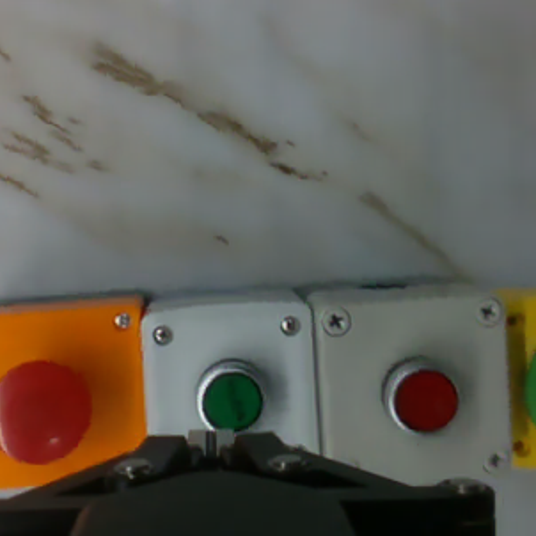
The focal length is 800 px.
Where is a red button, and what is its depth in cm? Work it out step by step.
Position in the image: (39, 407)
Edges: (39, 361), (39, 464)
Size in the image = 464 − 361 = 103 px
Physical size ≈ 4.0 cm
Distance from the camera = focal length × physical size ÷ size in the image = 800 × 4.0 ÷ 103 = 31.1 cm
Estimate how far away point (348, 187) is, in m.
0.401
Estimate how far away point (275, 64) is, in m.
0.397
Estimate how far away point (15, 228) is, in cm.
39.5
